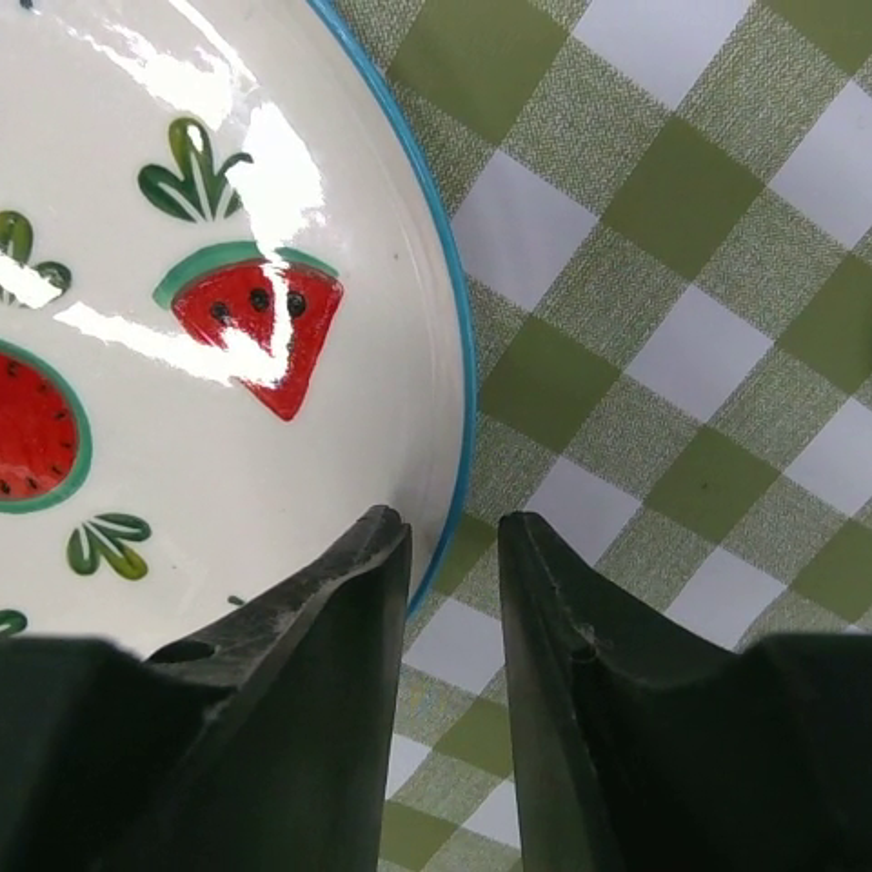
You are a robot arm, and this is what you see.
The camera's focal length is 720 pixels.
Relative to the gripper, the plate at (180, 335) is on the left.
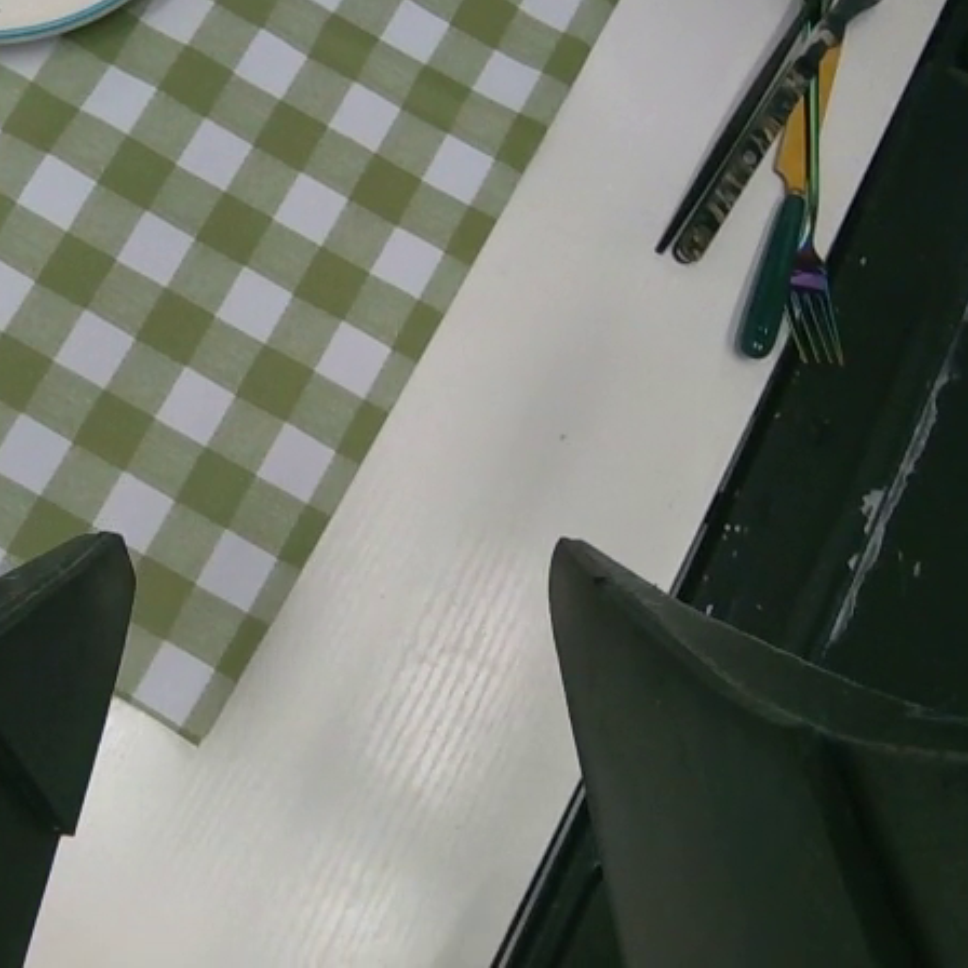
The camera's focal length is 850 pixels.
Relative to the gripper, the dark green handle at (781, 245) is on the right.
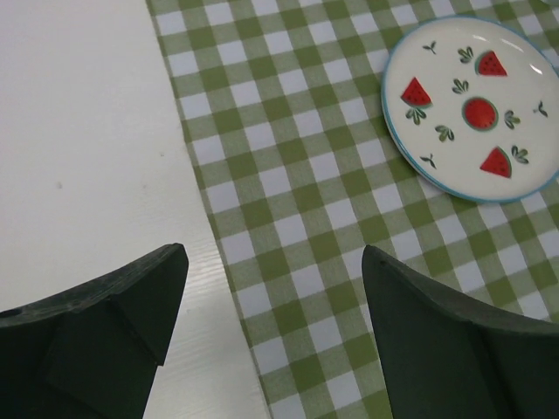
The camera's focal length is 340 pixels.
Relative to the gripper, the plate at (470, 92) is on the right.
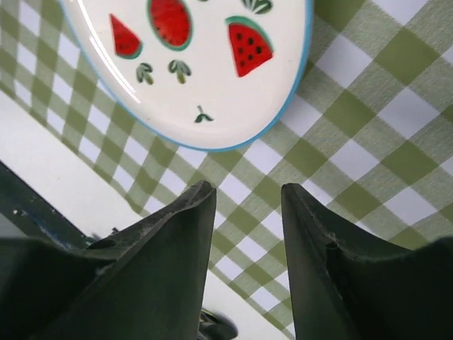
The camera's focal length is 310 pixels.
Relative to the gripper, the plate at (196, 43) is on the left.
